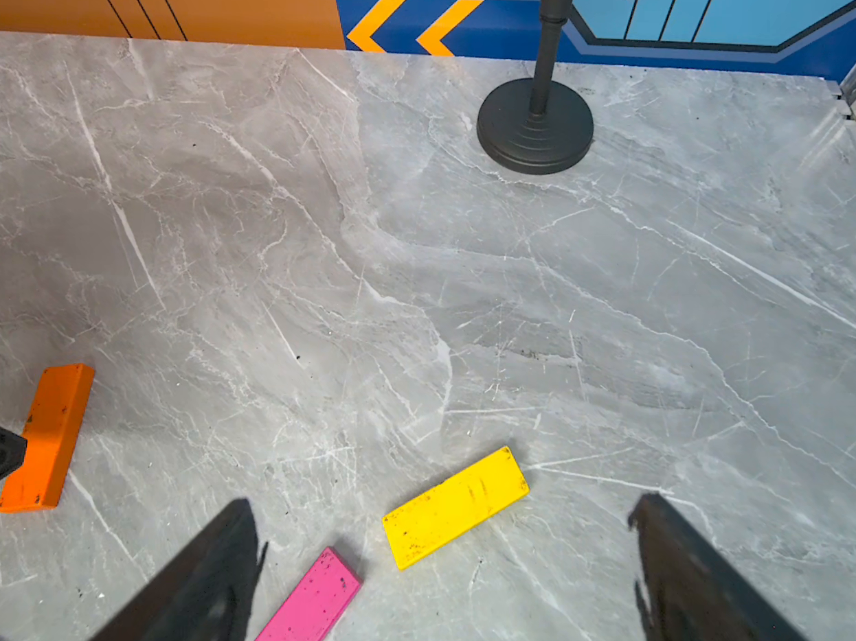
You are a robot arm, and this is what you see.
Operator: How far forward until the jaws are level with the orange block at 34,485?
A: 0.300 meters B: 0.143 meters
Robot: B
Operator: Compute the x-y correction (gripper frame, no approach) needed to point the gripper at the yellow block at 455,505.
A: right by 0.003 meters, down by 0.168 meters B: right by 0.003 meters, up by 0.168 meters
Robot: A
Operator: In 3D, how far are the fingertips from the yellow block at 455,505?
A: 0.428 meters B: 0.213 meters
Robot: B
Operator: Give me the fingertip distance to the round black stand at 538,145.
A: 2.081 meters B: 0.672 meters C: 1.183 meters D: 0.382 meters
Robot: D
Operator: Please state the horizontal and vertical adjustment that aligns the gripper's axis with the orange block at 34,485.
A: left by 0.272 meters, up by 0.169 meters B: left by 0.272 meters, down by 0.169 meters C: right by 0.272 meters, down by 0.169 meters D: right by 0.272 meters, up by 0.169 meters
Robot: B
